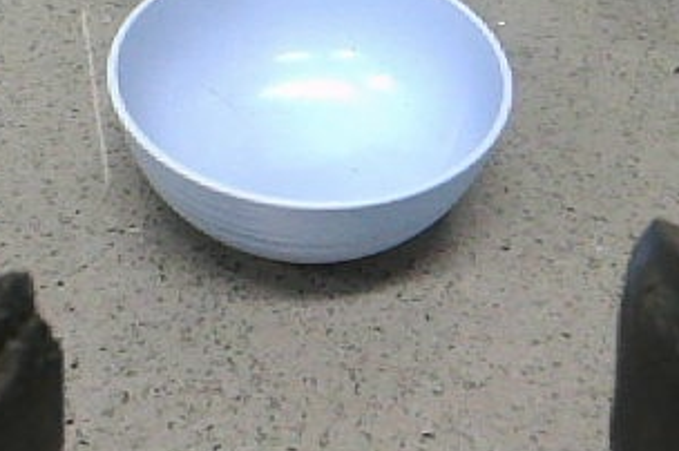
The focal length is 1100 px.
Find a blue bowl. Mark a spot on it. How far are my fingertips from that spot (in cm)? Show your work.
Where the fingertips would meet: at (358, 433), depth ≈ 11.6 cm
Blue bowl: at (313, 99), depth ≈ 41.5 cm
Ahead = object depth − fingertip depth = 41.5 − 11.6 = 29.9 cm
Right of the fingertips ≈ -1.8 cm
Down from the fingertips ≈ -4.1 cm
Distance = √(ahead² + right² + down²) = √(29.9² + (-1.8)² + (-4.1)²) = 30.2 cm
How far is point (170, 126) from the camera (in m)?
0.383
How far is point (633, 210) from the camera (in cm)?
40.2
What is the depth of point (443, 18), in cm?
39.9
